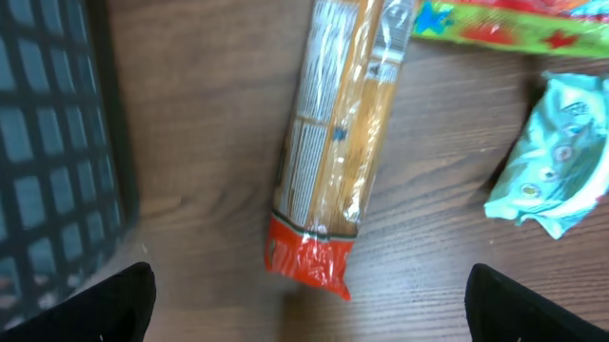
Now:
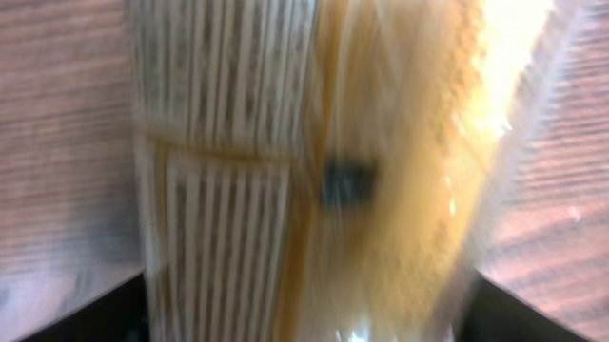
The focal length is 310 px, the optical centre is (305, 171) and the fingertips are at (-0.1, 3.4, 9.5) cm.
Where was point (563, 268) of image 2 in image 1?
[434, 191]
